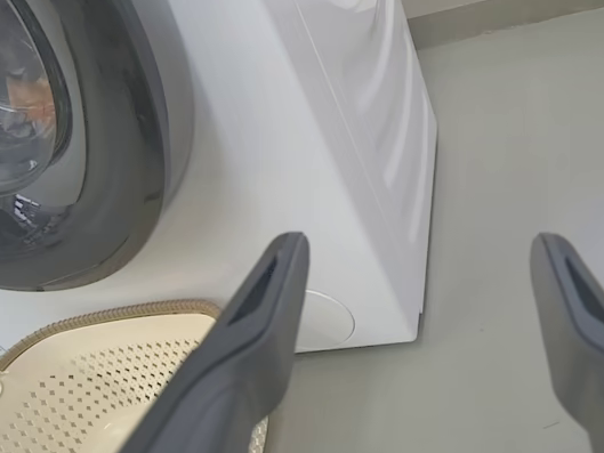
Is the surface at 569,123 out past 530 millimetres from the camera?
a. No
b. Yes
b. Yes
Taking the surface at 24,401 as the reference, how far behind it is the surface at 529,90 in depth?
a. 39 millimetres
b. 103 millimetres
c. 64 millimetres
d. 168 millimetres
d. 168 millimetres
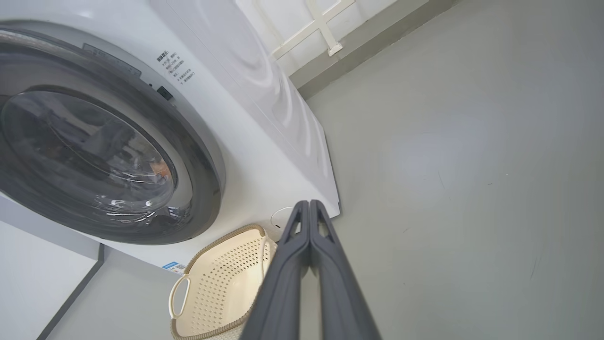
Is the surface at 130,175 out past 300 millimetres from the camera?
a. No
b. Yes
b. Yes
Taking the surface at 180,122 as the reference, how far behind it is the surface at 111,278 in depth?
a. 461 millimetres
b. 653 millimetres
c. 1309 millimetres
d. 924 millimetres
d. 924 millimetres
